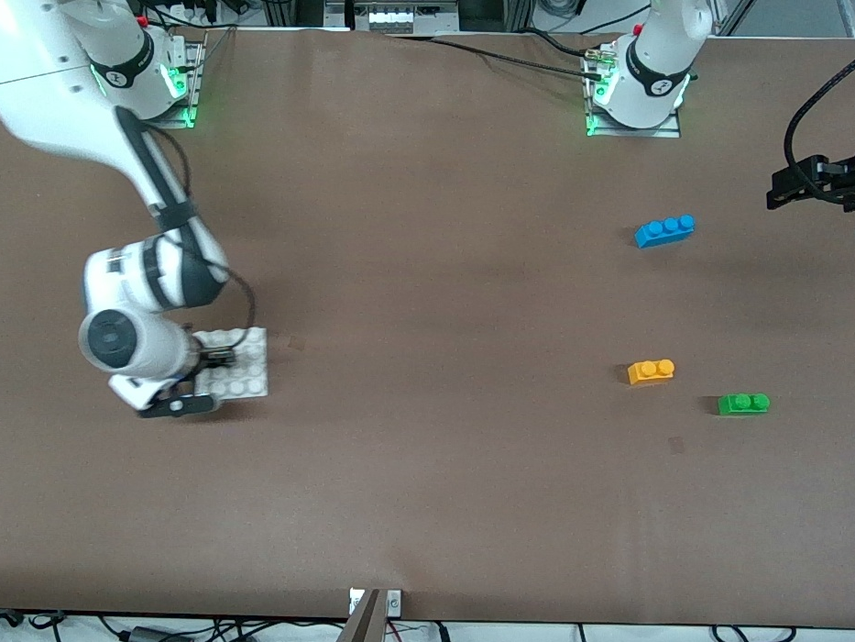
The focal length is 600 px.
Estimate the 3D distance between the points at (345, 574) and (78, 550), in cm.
44.6
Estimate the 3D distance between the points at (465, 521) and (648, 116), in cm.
88.7
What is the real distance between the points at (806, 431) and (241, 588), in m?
1.01
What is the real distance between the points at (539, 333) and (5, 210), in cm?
108.8
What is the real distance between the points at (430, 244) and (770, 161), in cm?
73.2
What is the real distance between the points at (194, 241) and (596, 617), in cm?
83.9
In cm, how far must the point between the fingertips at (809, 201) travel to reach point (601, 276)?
46.6
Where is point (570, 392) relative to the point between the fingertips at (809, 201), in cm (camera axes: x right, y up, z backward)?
-15.9, -26.2, -38.6
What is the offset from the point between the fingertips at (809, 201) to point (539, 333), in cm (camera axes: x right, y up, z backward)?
-20.6, -15.6, -42.2
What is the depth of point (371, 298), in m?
1.14
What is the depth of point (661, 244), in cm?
116.4
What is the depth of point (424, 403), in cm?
107.6
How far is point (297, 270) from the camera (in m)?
1.16
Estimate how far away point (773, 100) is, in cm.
128.7
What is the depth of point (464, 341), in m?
1.11
